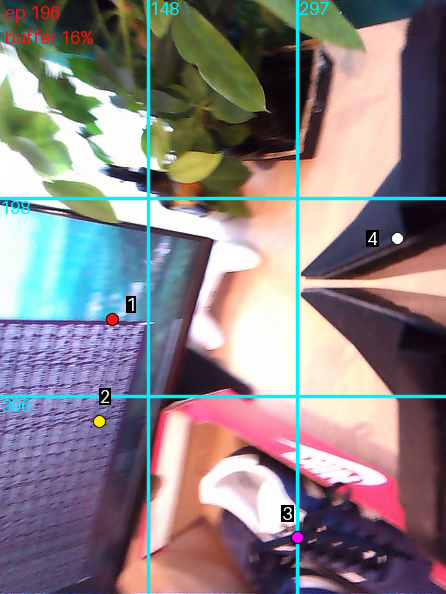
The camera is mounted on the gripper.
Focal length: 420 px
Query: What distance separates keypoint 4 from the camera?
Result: ~7.9 centimetres
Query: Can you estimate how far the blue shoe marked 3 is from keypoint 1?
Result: ~27.8 centimetres
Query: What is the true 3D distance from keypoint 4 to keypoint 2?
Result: ~44.2 centimetres
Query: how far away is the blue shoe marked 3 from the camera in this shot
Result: ~40.8 centimetres
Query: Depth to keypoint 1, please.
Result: ~42.6 centimetres
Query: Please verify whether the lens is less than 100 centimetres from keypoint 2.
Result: yes
